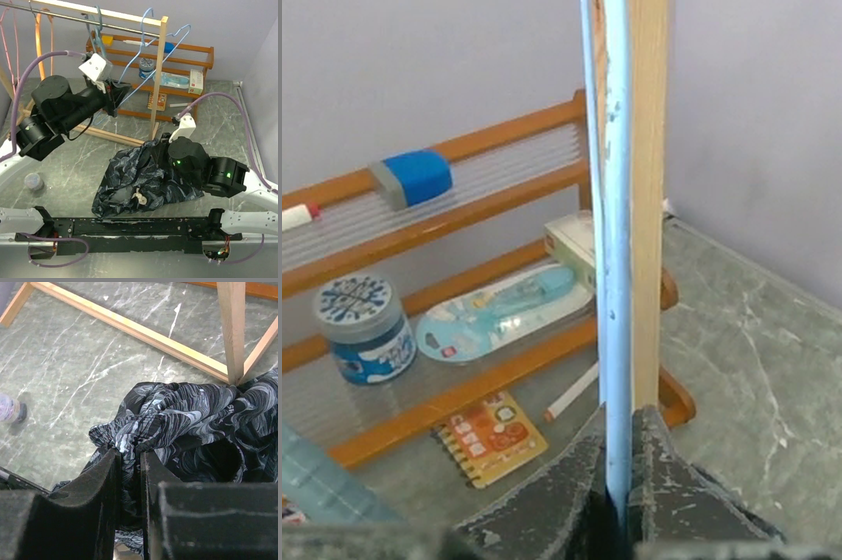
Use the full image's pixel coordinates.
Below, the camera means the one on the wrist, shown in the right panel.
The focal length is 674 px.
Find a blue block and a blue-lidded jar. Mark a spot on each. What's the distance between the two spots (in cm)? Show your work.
Blue block: at (413, 177), depth ≈ 49.8 cm
Blue-lidded jar: at (362, 325), depth ≈ 51.3 cm
Gap across the image ≈ 11.9 cm
Depth gap = 51.3 − 49.8 = 1.5 cm
Total distance = √(gap across the image² + depth gap²) = √(11.9² + 1.5²) = 12.0 cm
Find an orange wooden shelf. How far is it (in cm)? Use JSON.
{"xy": [499, 133], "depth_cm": 56.7}
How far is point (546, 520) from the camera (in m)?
0.083
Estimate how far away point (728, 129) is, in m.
0.868
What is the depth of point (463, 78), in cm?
66.2
